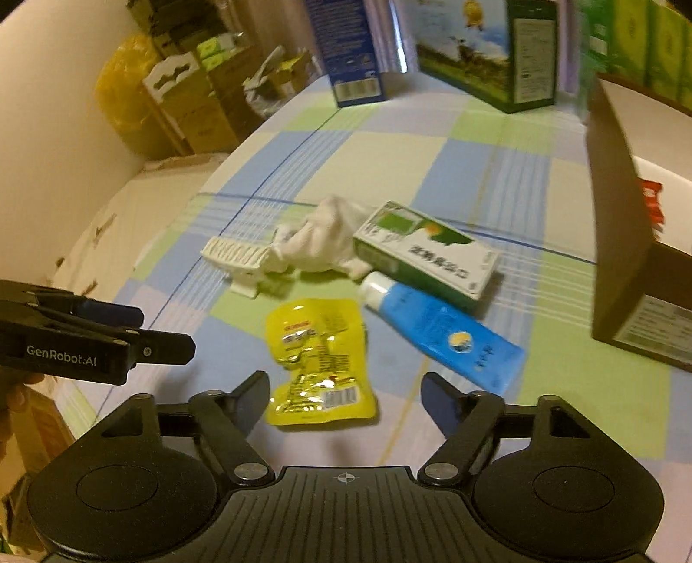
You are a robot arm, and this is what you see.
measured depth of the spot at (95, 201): 1.234 m
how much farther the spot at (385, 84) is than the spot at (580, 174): 0.256 m
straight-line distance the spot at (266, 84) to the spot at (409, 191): 0.977 m
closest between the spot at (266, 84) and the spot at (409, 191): The spot at (409, 191)
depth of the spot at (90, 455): 0.047 m
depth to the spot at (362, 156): 0.422 m
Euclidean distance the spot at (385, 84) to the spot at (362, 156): 0.283 m
